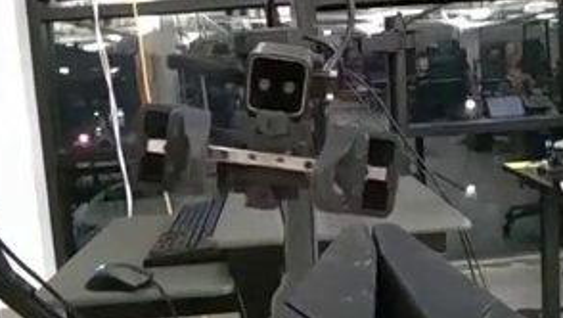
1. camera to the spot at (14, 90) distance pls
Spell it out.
Three hundred fifty-six centimetres.
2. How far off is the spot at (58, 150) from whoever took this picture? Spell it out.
Three hundred seventy-four centimetres.
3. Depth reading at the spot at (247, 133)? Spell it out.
Forty-six centimetres.
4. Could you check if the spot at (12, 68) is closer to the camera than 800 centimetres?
Yep.
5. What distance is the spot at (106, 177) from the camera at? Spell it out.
Three hundred seventy-five centimetres.
